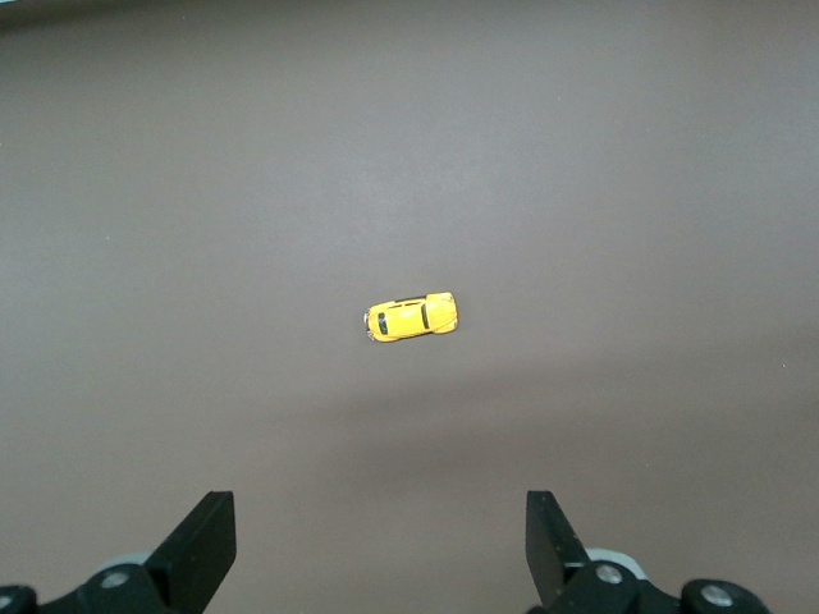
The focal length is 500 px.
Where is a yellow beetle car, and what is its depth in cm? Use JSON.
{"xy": [430, 314], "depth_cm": 58.0}
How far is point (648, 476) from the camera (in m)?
0.618
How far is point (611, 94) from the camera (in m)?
0.575
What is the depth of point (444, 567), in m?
0.633
